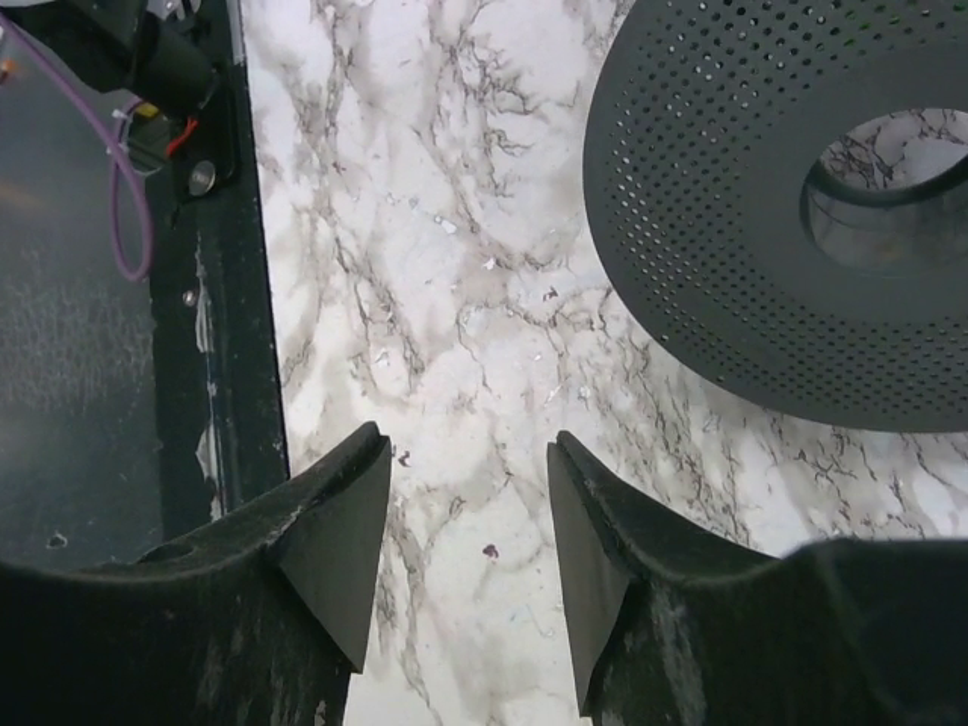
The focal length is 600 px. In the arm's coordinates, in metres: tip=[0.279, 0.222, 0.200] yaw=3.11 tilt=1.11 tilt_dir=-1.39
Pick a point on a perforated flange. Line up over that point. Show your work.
Perforated flange: at (723, 97)
Going straight down, the gripper lands at: (619, 466)
Offset right in the picture ≈ 0.069 m
Offset up in the picture ≈ 0.104 m
Picture right, in the arm's axes = (cos(yaw), sin(yaw)) = (cos(3.11), sin(3.11)) = (-1.000, 0.032)
Picture up, in the arm's axes = (-sin(yaw), cos(yaw)) = (-0.032, -1.000)
Move = offset right · picture right + offset up · picture up = 0.069 · (-1.000, 0.032) + 0.104 · (-0.032, -1.000) = (-0.072, -0.102) m
Target = tip + move = (0.279, 0.222) + (-0.072, -0.102) = (0.207, 0.120) m
Distance to move = √((-0.072)² + (-0.102)²) = 0.125 m
Already lined up (within 0.02 m)? 0.125 ≥ 0.02, so no
